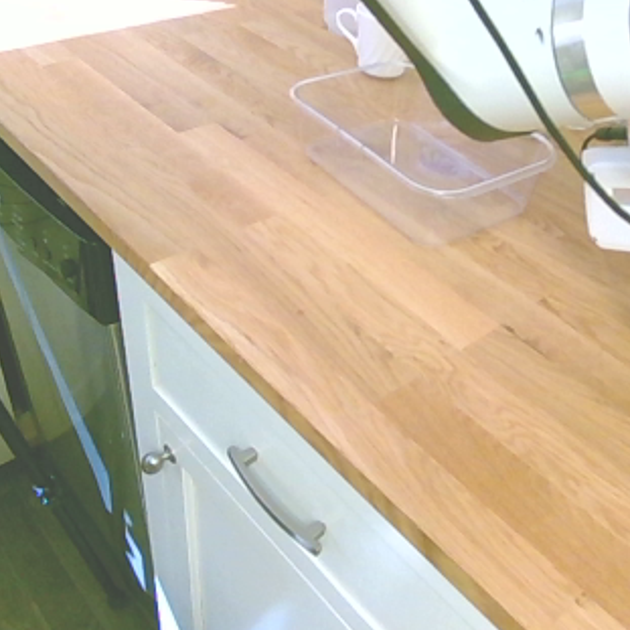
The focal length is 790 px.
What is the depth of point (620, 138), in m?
0.587
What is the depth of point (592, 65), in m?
0.422
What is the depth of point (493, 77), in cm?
46.5
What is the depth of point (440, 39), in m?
0.463
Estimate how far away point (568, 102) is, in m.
0.449
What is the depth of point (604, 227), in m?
0.620
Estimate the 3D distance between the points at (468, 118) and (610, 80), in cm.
10.1
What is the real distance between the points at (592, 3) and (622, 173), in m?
0.194
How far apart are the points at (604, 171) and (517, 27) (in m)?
0.187
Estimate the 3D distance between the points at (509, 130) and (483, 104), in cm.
3.2
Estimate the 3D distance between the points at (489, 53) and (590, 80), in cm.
6.4
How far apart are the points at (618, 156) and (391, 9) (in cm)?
23.2
